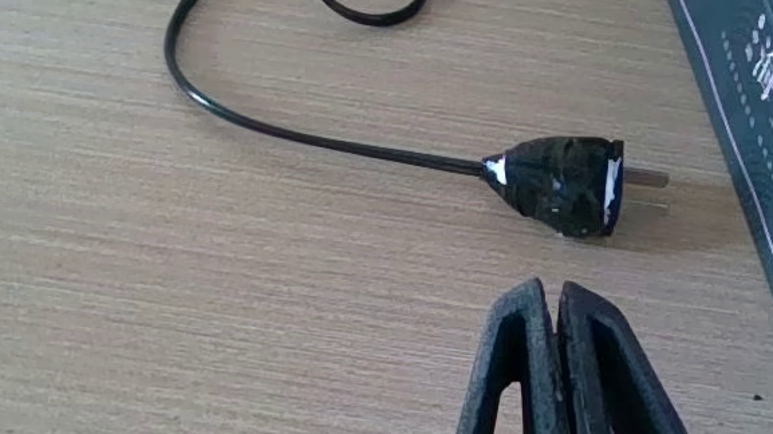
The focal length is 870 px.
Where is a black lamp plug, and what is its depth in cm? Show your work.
Location: (557, 174)
Opposite edges: (492, 187), (623, 187)
Span in pixels = 623 - 492 = 131 px
True span ≈ 3.8 cm
Distance from the camera = focal length × true span / span in pixels = 870 × 3.8 / 131 = 25.2 cm
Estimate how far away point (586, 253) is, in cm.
26.5
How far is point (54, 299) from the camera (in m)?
0.246
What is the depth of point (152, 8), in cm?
31.1
